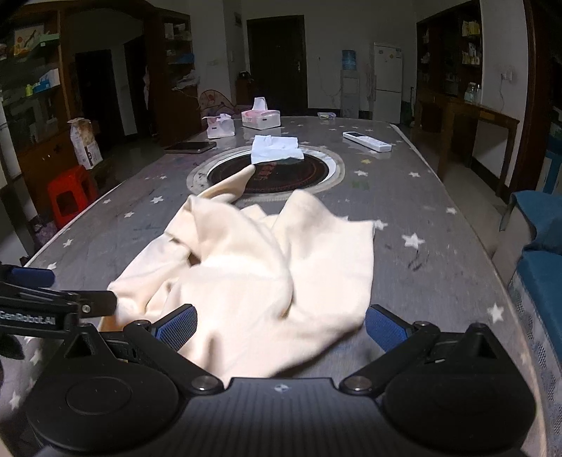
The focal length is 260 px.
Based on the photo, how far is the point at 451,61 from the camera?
245.9 cm

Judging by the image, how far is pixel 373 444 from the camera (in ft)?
0.117

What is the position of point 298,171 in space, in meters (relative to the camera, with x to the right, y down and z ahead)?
(0.034, -0.137, 0.482)

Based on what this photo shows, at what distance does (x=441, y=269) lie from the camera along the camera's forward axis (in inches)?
9.73

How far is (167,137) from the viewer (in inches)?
132.08

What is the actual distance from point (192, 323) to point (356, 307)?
13.8 cm

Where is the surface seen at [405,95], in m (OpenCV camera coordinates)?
(2.193, -2.610, 3.678)

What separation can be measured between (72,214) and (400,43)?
5.207 metres

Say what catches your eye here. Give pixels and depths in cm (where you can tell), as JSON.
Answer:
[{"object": "phone", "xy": [190, 148], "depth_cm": 65.0}, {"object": "blue seat", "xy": [541, 260]}, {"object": "remote", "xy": [365, 141], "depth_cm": 59.6}, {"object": "folded white cloth", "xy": [276, 149], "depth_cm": 57.9}]

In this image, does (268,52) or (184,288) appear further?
(268,52)

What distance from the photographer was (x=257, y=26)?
351.1 cm

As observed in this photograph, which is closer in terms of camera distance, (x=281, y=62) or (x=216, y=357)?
(x=216, y=357)

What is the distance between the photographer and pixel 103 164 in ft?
6.000

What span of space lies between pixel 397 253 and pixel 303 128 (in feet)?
2.050

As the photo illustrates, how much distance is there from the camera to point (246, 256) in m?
0.238

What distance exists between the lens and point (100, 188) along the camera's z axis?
73.88 inches

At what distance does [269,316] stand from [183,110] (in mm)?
4116

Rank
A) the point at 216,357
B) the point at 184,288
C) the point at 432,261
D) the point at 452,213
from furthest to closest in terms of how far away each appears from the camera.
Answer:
the point at 452,213
the point at 432,261
the point at 184,288
the point at 216,357
